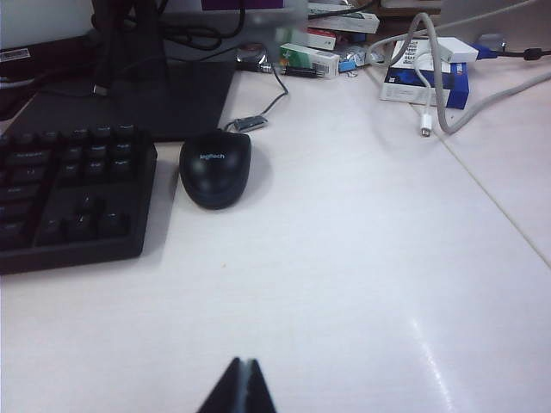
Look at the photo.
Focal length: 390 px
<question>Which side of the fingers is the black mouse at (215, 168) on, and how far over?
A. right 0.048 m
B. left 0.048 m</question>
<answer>B</answer>
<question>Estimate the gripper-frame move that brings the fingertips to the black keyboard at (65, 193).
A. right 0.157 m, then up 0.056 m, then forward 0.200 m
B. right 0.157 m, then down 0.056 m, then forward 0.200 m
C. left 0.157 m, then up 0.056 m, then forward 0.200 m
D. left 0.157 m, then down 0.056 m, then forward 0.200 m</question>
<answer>D</answer>
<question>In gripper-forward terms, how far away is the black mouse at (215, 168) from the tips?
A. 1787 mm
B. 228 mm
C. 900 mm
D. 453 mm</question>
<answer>B</answer>
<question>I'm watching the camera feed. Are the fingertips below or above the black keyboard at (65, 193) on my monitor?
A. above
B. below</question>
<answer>B</answer>
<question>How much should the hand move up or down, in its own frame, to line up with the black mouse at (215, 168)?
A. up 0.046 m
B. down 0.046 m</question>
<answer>B</answer>
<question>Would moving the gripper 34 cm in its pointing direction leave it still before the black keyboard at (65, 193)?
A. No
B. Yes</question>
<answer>A</answer>
